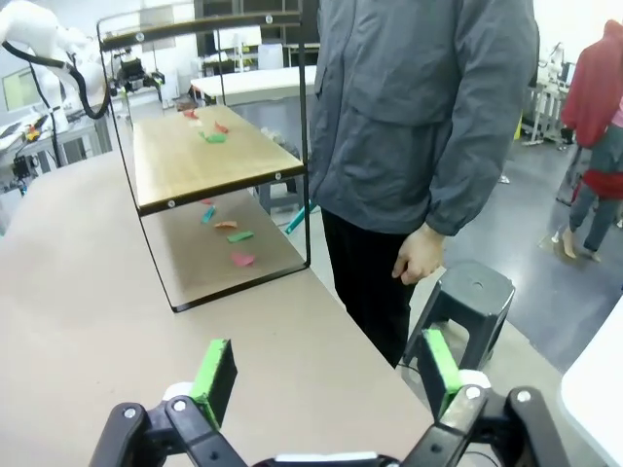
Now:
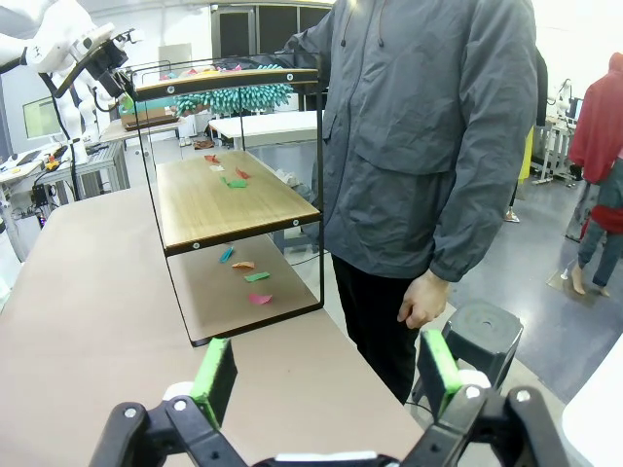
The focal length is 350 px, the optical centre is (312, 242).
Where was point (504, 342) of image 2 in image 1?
[496, 304]
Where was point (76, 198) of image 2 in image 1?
[58, 167]
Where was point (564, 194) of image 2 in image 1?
[554, 156]
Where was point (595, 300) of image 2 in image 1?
[586, 264]
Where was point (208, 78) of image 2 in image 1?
[180, 24]
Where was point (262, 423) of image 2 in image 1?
[247, 395]
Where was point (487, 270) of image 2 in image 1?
[476, 232]
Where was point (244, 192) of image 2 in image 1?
[224, 146]
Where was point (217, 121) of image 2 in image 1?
[199, 80]
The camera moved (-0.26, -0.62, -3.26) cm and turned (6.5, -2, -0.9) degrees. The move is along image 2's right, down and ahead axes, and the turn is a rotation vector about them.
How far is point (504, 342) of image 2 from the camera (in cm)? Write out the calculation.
In image 1: (496, 304)
Lens distortion: too large to triangulate
Depth ≈ 100.3 cm
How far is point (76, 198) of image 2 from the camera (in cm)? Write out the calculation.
In image 1: (58, 167)
Lens distortion: too large to triangulate
Depth ≈ 187.8 cm
